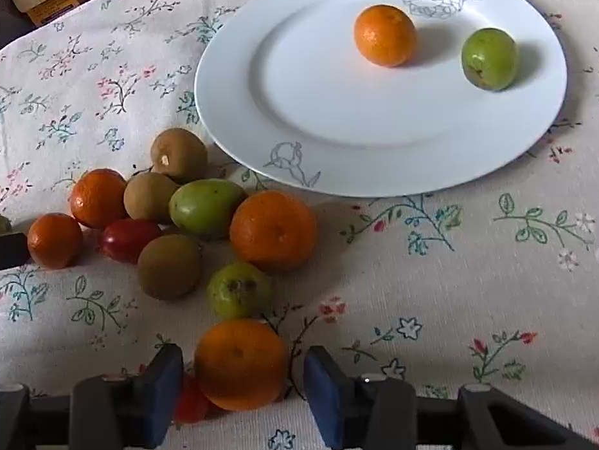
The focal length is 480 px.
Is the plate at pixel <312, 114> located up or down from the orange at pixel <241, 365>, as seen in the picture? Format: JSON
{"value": "up"}
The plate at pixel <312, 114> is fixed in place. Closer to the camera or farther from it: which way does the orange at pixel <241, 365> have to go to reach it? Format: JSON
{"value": "farther"}
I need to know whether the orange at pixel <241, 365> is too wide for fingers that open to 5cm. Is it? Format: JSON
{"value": false}
